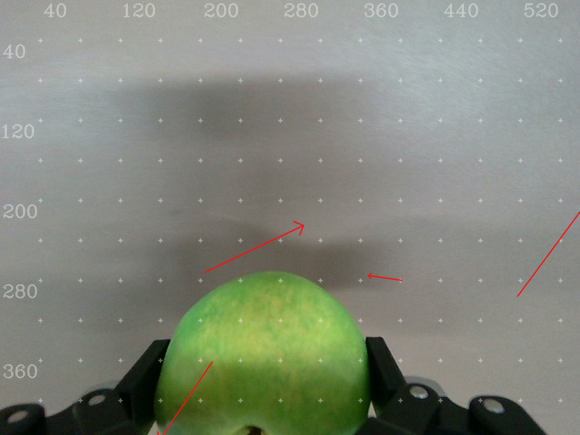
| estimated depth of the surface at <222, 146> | 206 millimeters. |
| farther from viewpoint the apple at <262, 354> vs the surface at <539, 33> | The surface at <539, 33>. |
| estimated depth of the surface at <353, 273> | 223 millimeters. |
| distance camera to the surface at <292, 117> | 197 millimeters. |
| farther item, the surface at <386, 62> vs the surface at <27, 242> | The surface at <27, 242>. |
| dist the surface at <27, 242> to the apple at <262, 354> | 220 millimeters. |
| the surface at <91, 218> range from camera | 230 millimeters. |
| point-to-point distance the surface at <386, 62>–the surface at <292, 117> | 57 millimeters. |
